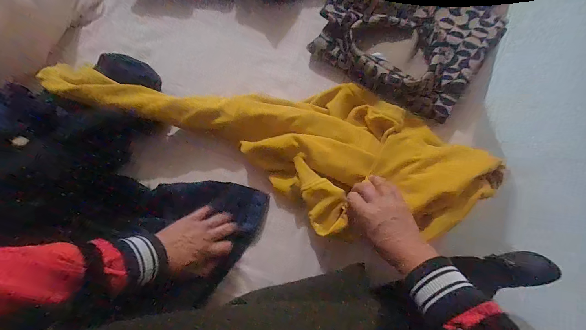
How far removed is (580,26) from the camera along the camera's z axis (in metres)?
1.107

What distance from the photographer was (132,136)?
537 millimetres

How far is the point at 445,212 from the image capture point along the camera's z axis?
440 mm

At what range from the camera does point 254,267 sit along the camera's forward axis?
0.515 metres

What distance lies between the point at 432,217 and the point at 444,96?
24.9 cm

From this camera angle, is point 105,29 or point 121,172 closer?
point 121,172

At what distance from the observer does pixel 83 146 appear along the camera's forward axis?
0.475 meters

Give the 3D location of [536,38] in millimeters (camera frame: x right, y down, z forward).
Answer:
(1112, -577, 1228)

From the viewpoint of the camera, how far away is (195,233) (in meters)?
0.454

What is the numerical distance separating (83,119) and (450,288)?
620mm

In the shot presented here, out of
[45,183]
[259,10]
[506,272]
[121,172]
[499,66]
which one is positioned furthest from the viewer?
[499,66]

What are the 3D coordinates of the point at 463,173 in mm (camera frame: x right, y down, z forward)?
(287, 15, 453)

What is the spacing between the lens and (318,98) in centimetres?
57.2

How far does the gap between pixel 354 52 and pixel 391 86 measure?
102 millimetres

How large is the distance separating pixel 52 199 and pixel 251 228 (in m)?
0.336

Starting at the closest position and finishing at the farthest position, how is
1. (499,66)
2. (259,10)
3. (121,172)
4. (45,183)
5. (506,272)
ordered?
1. (45,183)
2. (121,172)
3. (259,10)
4. (506,272)
5. (499,66)

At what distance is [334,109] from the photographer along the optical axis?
55.8 cm

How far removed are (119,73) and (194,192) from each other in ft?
0.950

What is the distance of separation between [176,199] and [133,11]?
0.505m

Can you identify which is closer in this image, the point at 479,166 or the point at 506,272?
the point at 479,166

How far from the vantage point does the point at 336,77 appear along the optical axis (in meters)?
0.582

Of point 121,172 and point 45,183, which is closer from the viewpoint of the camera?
point 45,183

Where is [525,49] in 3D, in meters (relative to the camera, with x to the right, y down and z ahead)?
(1.102, -0.548, 1.272)
